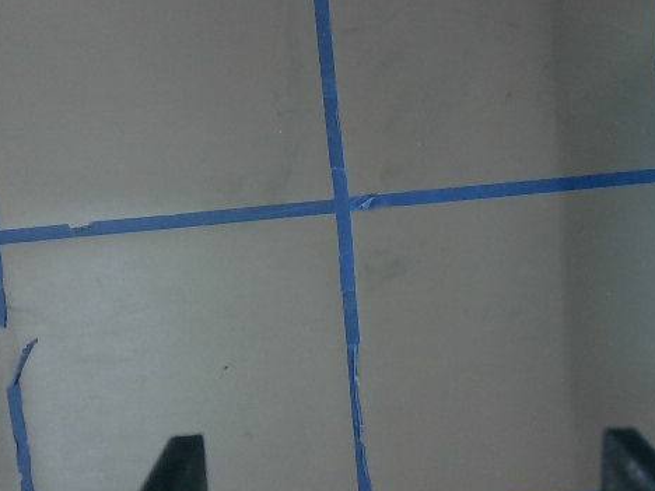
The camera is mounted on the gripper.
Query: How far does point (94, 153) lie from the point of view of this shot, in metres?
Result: 0.454 metres
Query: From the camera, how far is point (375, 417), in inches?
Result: 19.1 inches
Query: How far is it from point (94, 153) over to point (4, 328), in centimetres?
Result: 14.2 centimetres
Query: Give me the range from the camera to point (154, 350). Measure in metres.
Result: 0.477 metres
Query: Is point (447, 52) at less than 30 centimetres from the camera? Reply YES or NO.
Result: NO
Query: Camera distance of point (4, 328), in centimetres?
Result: 47.4 centimetres
